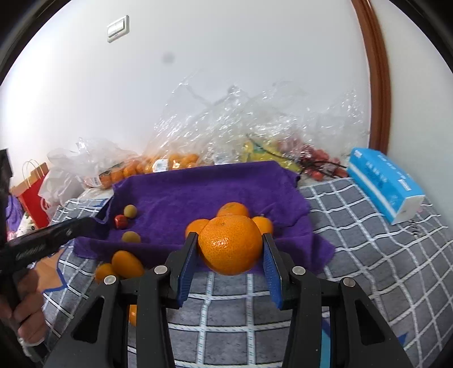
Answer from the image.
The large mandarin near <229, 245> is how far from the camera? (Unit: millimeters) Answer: 99 mm
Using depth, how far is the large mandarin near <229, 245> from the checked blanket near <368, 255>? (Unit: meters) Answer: 0.180 m
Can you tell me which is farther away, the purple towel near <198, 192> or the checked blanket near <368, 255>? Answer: the purple towel
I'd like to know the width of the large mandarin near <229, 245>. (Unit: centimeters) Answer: 4.1 cm
